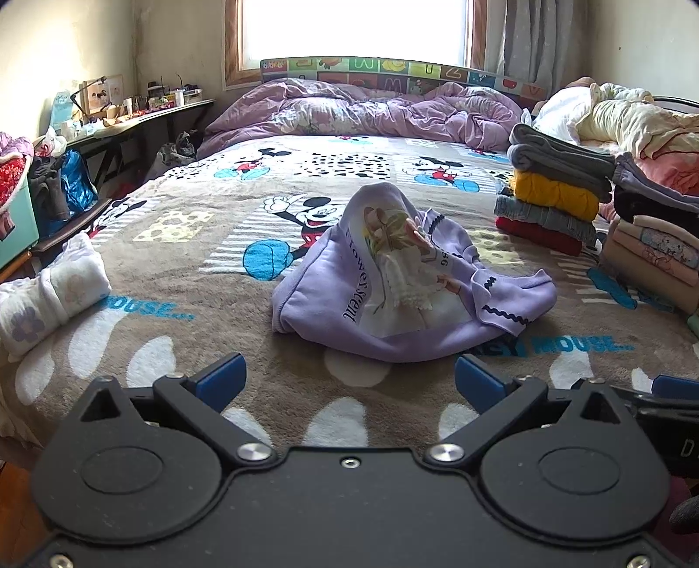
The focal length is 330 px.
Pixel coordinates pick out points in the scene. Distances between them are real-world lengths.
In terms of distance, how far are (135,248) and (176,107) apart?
4.446 feet

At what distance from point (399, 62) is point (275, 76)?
70.6cm

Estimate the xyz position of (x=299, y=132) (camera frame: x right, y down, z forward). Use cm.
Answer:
(-24.4, -69.4, 140.6)

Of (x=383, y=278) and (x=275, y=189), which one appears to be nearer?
(x=383, y=278)

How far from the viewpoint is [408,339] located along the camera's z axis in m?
0.314

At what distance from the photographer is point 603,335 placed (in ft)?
1.167

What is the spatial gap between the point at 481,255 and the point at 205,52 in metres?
2.023

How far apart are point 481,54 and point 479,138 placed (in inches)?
27.25

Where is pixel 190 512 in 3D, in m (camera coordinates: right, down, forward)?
(-0.027, 0.039, 0.040)

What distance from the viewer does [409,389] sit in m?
0.304

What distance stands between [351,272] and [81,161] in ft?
4.308

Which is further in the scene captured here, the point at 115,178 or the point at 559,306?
the point at 115,178

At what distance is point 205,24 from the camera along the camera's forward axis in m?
1.393

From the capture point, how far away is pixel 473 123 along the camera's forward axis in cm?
136.3

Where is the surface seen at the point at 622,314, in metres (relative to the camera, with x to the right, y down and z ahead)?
(0.435, 0.053, 0.389)

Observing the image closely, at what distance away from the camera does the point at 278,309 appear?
13.79 inches

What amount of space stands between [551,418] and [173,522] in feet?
0.324

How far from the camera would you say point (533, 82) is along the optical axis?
146.2 centimetres

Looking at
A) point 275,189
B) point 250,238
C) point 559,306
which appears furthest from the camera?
point 275,189

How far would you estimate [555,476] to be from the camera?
0.151 ft

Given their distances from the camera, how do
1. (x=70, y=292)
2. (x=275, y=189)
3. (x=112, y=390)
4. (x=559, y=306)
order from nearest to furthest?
(x=112, y=390), (x=70, y=292), (x=559, y=306), (x=275, y=189)

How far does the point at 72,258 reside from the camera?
366 mm

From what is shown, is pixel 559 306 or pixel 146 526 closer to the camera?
pixel 146 526
